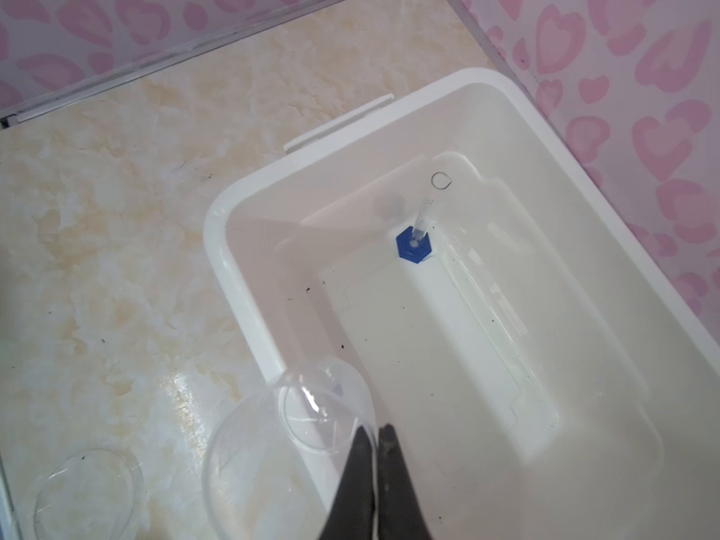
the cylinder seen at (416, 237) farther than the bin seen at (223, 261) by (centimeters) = 18.0
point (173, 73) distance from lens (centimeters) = 41.4
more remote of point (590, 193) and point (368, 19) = point (368, 19)
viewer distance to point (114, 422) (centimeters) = 31.1
